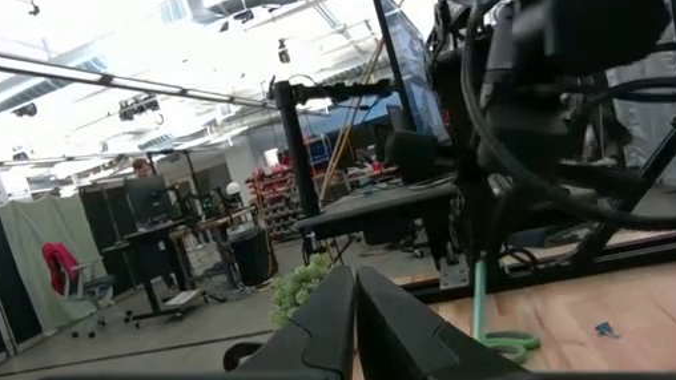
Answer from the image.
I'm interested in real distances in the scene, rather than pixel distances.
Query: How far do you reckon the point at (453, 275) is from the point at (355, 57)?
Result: 4.19m
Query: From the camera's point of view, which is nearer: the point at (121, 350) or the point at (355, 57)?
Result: The point at (121, 350)
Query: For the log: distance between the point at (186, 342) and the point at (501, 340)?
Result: 2.92m
